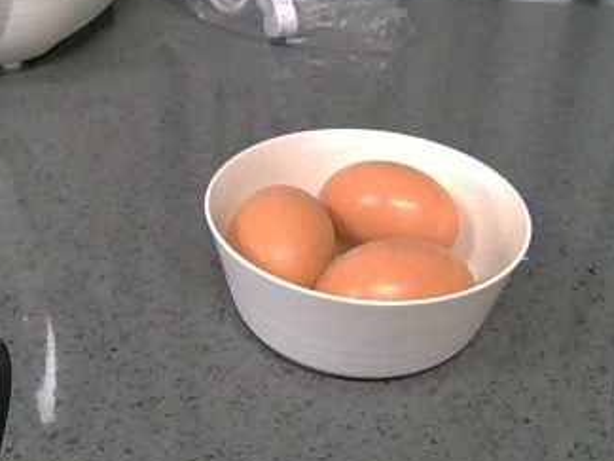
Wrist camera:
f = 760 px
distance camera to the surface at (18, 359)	26.4 cm.
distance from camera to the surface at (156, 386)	25.8 cm.
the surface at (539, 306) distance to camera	30.7 cm.
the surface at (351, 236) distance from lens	29.9 cm.
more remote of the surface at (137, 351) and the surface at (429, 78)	The surface at (429, 78).
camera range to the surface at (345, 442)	24.3 cm.
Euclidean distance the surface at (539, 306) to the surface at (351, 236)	7.9 cm.
